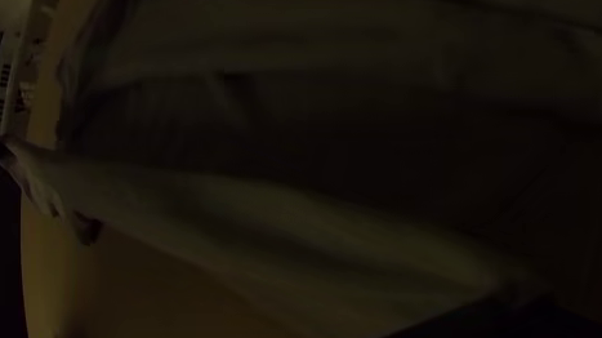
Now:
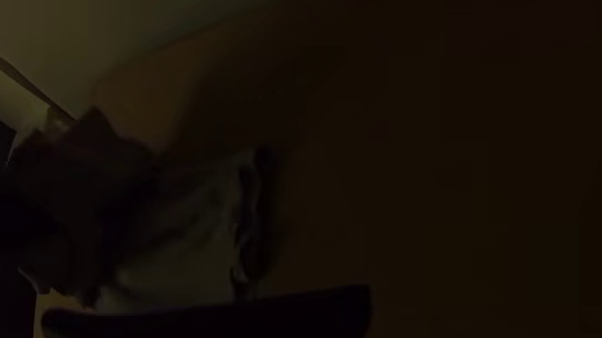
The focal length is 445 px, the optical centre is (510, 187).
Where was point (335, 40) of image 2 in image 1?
out of view
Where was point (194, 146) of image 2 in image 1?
out of view
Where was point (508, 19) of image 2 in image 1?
out of view
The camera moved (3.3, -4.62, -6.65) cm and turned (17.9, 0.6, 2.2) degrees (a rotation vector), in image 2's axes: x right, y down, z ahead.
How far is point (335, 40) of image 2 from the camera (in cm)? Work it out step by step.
Same point in image 1: out of view, so can't triangulate
Depth by eye ≈ 39.2 cm
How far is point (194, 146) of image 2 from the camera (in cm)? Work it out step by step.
Same point in image 1: out of view, so can't triangulate
Depth by eye ≈ 39.1 cm
